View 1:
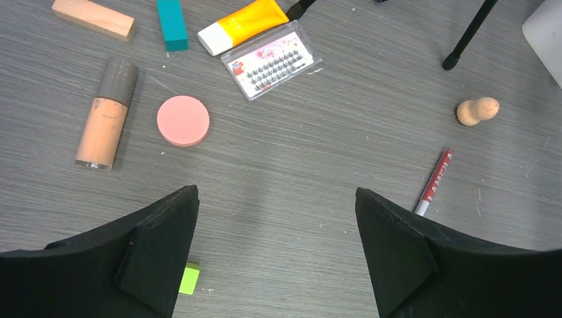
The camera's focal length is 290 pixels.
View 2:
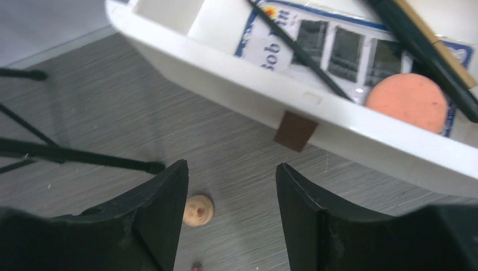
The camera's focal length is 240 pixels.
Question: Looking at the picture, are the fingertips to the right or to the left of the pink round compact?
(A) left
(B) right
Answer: (A)

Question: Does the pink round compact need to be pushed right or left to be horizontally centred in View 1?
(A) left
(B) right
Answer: (B)

